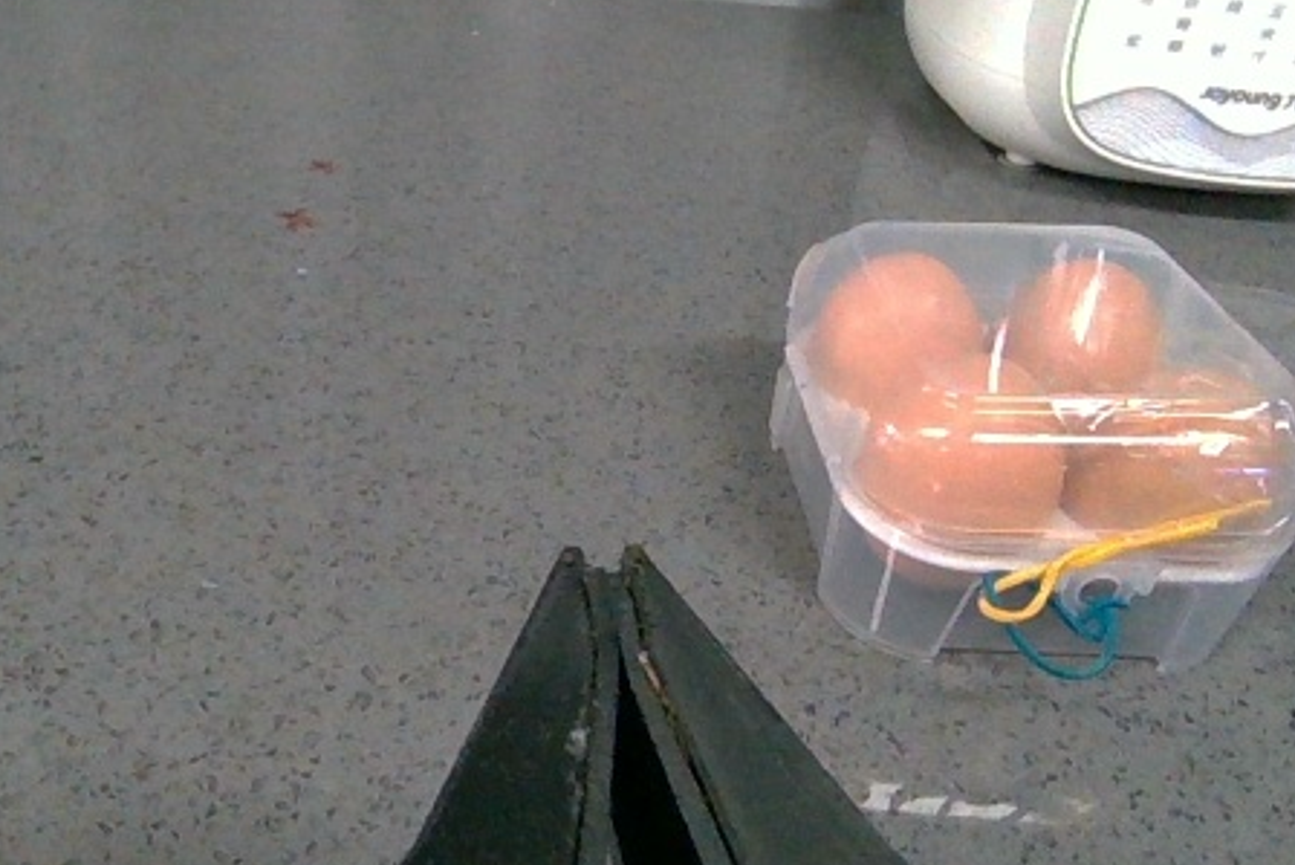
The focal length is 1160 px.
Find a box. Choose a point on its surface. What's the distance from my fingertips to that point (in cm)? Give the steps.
Where the fingertips would meet: at (581, 590), depth: about 10.2 cm
Box: at (1007, 400), depth: about 23.2 cm
Forward = object depth - fingertip depth = 23.2 - 10.2 = 13.0 cm
Right of the fingertips: about 9.8 cm
Down from the fingertips: about -1.1 cm
Straight-line distance = sqrt(forward^2 + right^2 + down^2) = sqrt(13.0^2 + 9.8^2 + (-1.1)^2) = 16.3 cm
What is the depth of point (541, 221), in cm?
43.0
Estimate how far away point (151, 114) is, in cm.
49.7
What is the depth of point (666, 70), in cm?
59.1
